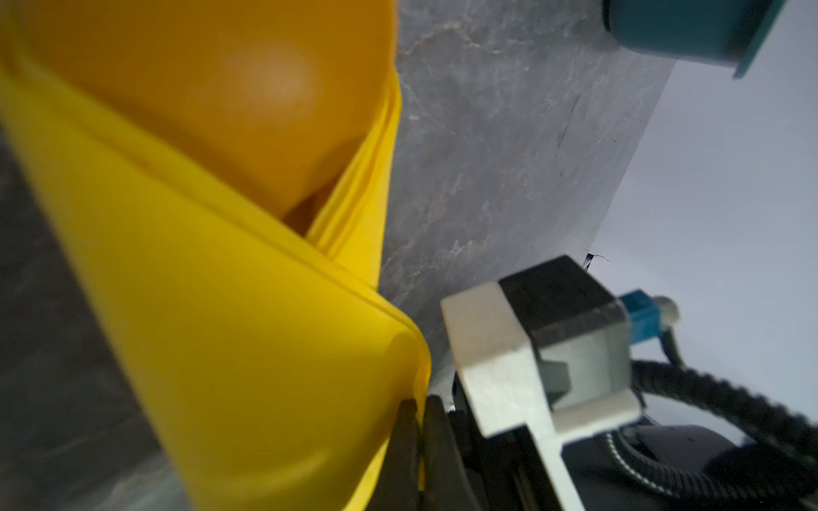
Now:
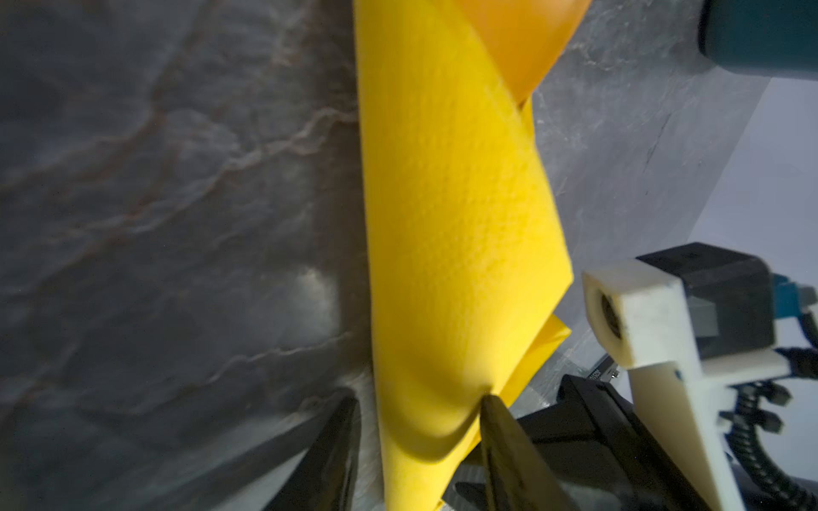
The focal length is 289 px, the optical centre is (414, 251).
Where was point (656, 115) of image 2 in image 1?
[563, 98]
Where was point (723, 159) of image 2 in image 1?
[638, 133]
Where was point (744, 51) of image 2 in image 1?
[642, 33]
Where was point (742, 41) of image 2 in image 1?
[639, 22]
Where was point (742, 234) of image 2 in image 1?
[653, 202]
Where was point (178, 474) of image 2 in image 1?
out of view
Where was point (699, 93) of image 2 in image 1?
[609, 72]
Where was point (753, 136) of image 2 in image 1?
[664, 109]
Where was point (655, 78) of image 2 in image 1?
[558, 59]
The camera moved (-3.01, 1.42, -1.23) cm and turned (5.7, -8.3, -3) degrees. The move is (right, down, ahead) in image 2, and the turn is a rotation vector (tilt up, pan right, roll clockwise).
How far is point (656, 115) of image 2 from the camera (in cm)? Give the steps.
In image 1: (563, 98)
Lens distortion: small, but non-square pixels can throw off triangulation
Estimated depth ≈ 16.6 cm
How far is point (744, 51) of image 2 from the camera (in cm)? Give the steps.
In image 1: (642, 33)
Lens distortion: small, but non-square pixels can throw off triangulation
Estimated depth ≈ 14.6 cm
